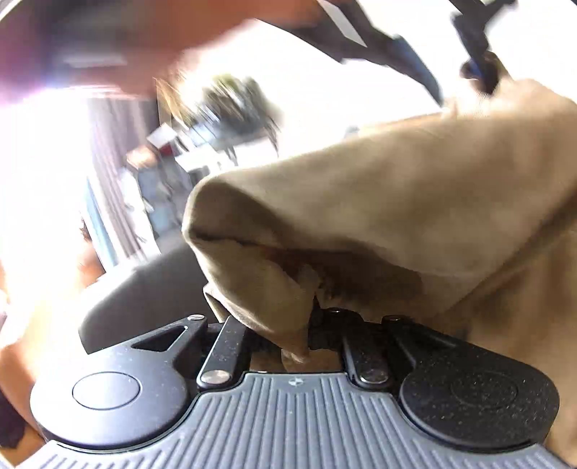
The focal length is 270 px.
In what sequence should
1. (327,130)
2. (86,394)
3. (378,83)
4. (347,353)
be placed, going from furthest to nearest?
(327,130) → (378,83) → (347,353) → (86,394)

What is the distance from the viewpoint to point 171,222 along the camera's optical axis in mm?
1398

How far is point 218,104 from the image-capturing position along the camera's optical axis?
960mm

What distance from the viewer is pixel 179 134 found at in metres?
1.016

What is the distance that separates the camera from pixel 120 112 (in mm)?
1363

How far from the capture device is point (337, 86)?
0.771m

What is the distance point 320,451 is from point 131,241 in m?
1.774

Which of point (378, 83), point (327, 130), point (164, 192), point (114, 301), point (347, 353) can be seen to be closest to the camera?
point (347, 353)

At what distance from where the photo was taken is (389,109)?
68.5 centimetres

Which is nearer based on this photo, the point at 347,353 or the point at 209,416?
the point at 209,416

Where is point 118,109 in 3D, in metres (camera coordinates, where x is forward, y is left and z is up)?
(1.353, 1.140, 0.811)

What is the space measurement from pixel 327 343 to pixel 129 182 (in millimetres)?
1471

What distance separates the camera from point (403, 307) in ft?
0.281

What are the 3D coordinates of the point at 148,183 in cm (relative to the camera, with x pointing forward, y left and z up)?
(129.6, 78.3, 27.9)

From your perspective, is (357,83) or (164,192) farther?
(164,192)

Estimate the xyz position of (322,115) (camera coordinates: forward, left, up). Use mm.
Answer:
(856, -97, 405)

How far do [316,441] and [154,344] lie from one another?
5.7 cm

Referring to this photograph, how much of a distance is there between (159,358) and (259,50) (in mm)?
1145

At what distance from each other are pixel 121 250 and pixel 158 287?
126.8 cm

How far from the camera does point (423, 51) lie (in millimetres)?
542

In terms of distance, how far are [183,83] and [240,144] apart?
24.64 inches

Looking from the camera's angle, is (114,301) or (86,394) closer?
(86,394)

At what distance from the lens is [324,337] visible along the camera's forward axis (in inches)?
3.12
